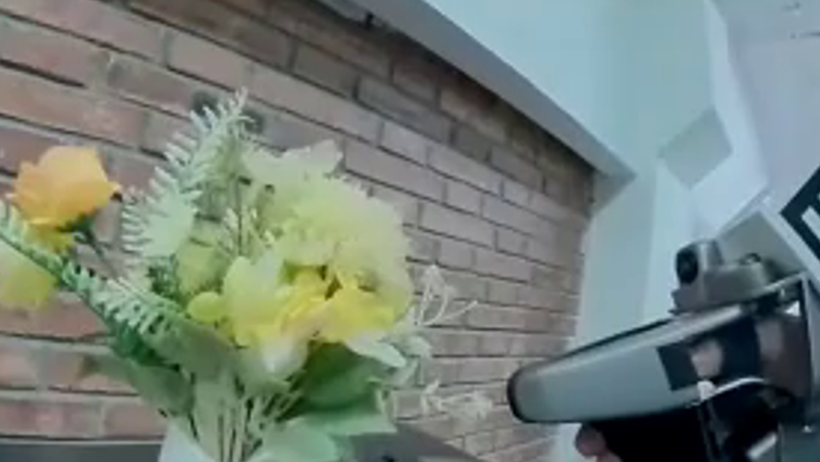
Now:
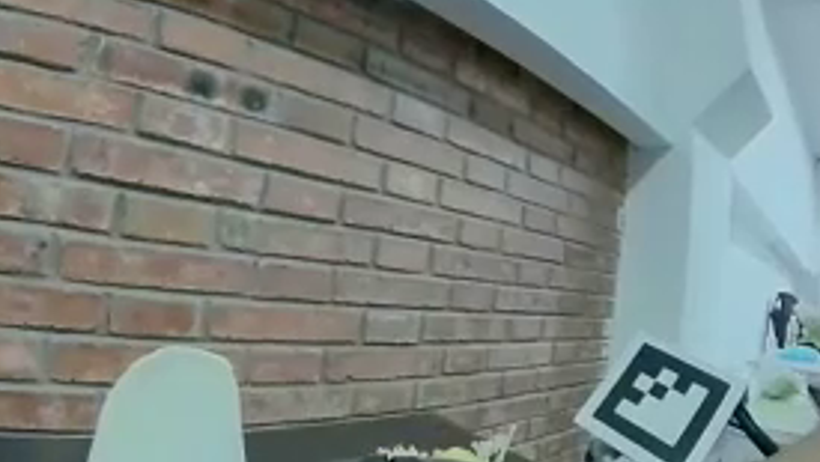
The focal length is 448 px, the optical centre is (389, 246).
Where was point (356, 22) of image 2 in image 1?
[350, 50]
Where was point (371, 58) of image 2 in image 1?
[362, 85]
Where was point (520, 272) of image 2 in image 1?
[490, 291]
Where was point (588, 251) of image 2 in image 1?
[554, 272]
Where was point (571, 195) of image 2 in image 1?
[540, 219]
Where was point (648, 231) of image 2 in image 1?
[610, 254]
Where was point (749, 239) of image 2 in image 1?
hidden
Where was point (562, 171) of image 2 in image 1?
[532, 196]
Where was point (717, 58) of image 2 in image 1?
[682, 94]
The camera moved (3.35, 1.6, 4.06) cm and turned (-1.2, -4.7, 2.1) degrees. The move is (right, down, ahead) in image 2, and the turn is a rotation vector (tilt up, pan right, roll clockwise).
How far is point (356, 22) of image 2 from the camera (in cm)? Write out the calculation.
In image 1: (350, 50)
Lens distortion: too large to triangulate
Estimated depth ≈ 66.2 cm
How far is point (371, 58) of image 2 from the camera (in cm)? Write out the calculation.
In image 1: (362, 85)
Lens distortion: too large to triangulate
Estimated depth ≈ 68.1 cm
